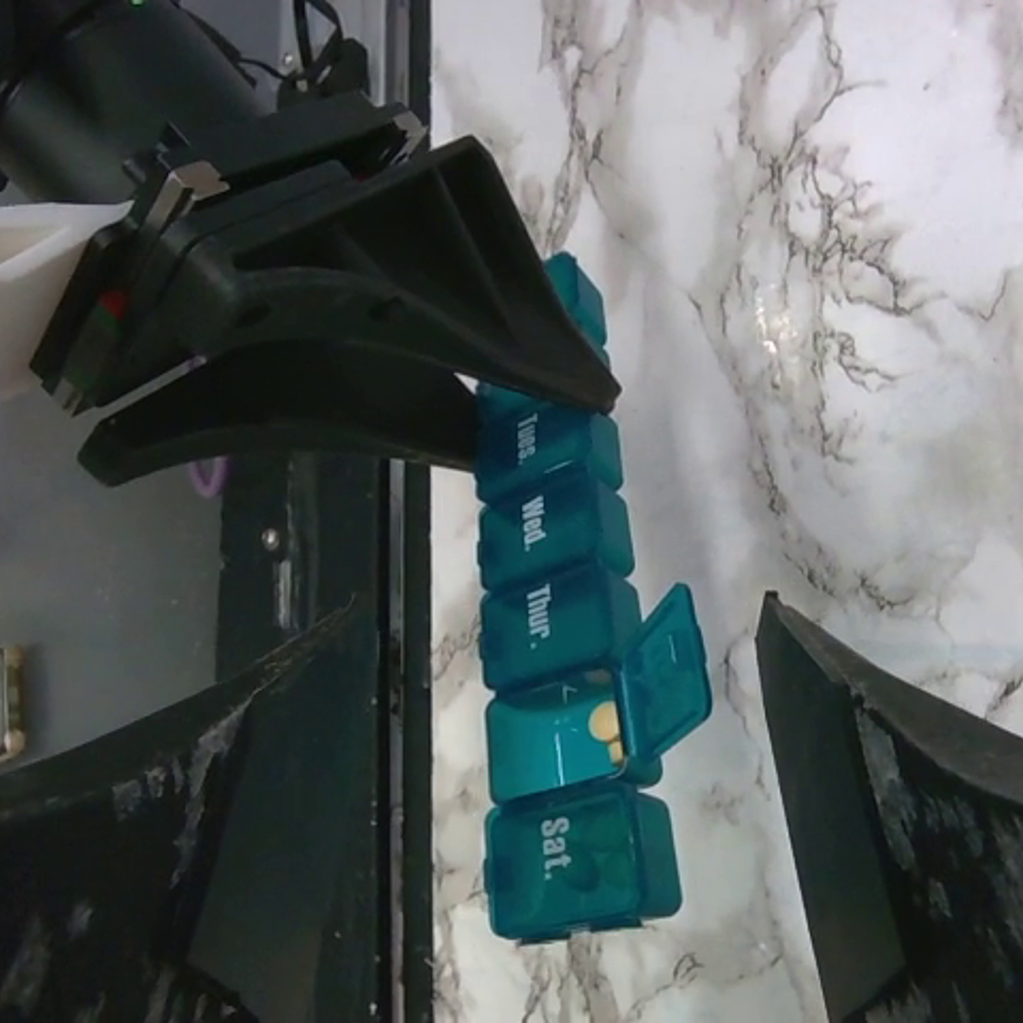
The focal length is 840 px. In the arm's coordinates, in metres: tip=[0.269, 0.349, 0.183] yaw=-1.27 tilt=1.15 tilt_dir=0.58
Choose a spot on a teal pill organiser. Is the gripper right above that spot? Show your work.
Teal pill organiser: at (563, 734)
Where the gripper would land: (678, 637)
Error right in the picture ≈ -0.030 m
Error up in the picture ≈ -0.022 m
Picture right, in the arm's axes = (cos(yaw), sin(yaw)) = (cos(-1.27), sin(-1.27)) = (0.296, -0.955)
Picture up, in the arm's axes = (-sin(yaw), cos(yaw)) = (0.955, 0.296)
Move = error right × picture right + error up × picture up = -0.030 × (0.296, -0.955) + (-0.022) × (0.955, 0.296) = (-0.030, 0.022) m
Goal = tip + move = (0.269, 0.349) + (-0.030, 0.022) = (0.239, 0.371) m
Length of the move = √((-0.030)² + 0.022²) = 0.037 m
Lined up (within 0.02 m)? 0.037 ≥ 0.02, so no
